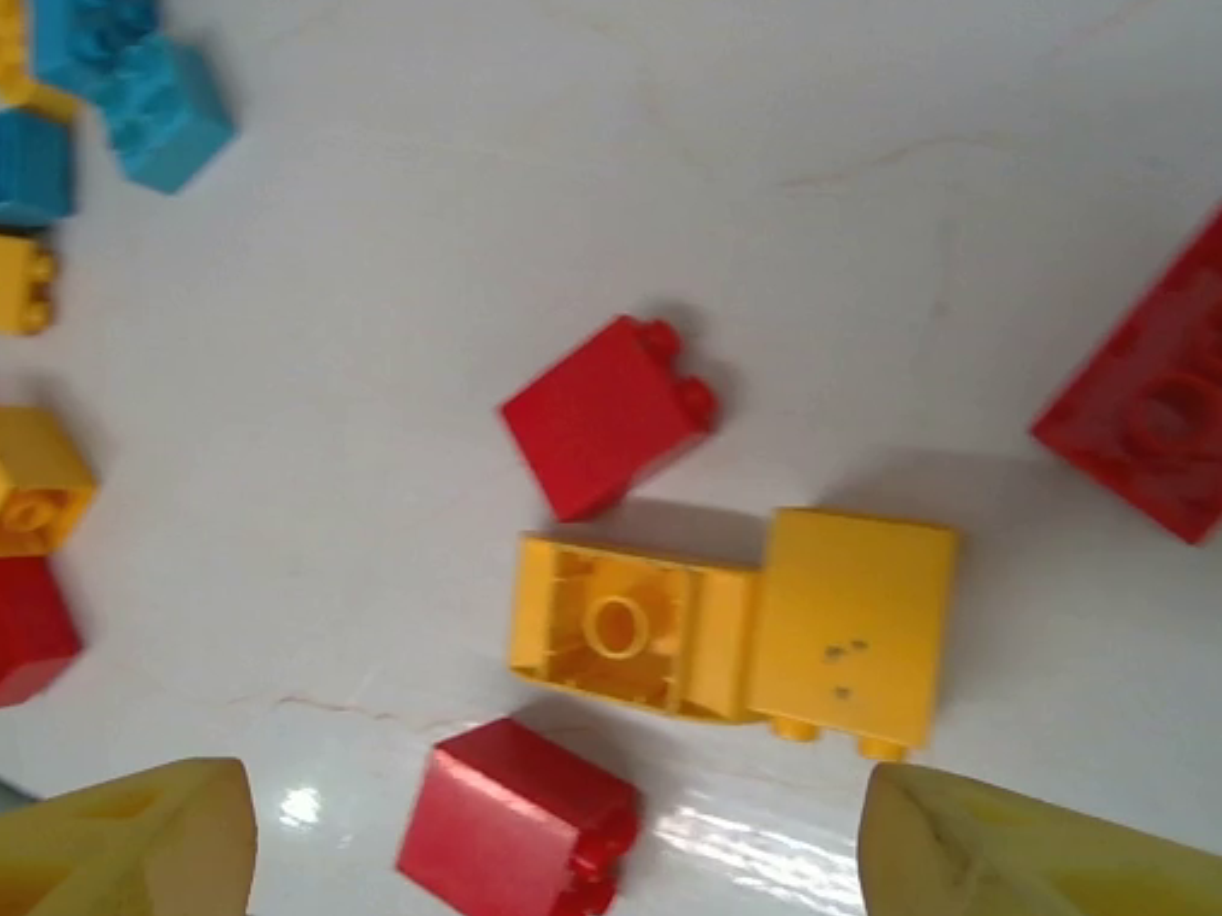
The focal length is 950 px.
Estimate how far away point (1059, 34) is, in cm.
18.4
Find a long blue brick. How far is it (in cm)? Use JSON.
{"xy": [1, 169], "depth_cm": 30.2}
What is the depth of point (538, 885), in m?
0.194
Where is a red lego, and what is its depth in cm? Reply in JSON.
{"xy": [519, 832], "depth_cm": 19.7}
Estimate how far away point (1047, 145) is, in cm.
18.4
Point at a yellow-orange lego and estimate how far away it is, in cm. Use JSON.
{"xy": [6, 476], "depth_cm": 28.0}
